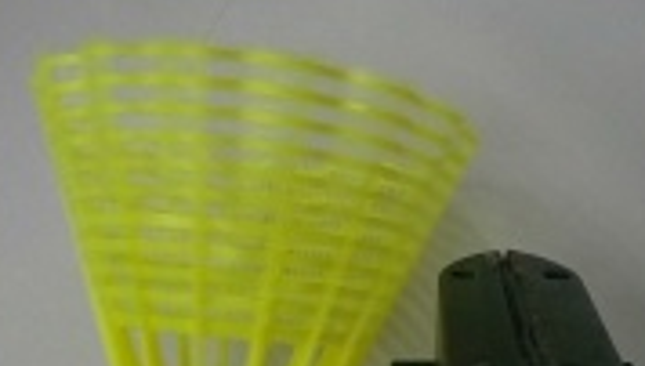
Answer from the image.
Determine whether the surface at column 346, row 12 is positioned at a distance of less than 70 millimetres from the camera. nope
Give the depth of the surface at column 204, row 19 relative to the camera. Somewhere near 7 inches.
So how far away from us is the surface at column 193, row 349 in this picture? That's 5 inches.
